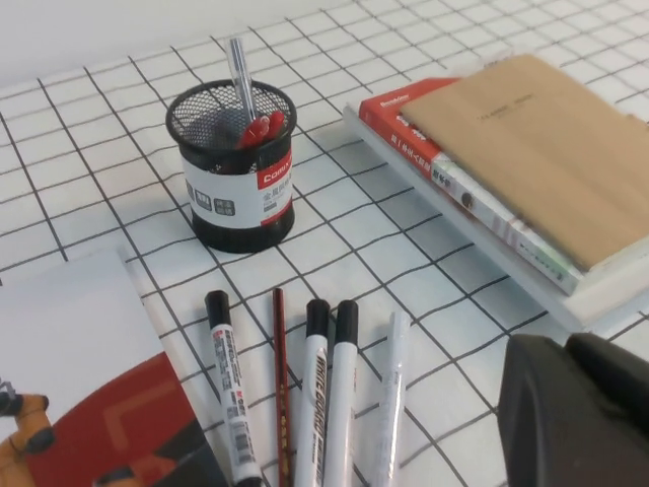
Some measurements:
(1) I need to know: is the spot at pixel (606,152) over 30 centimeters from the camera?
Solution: yes
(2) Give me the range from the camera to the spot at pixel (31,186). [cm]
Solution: About 52.6 centimeters from the camera.
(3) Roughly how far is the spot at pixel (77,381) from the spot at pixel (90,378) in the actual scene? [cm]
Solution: ~0.8 centimeters
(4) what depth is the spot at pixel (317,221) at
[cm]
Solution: Maybe 49.8 centimeters.
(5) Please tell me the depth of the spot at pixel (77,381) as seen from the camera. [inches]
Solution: I'd say 15.3 inches.
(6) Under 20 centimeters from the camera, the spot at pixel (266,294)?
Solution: no
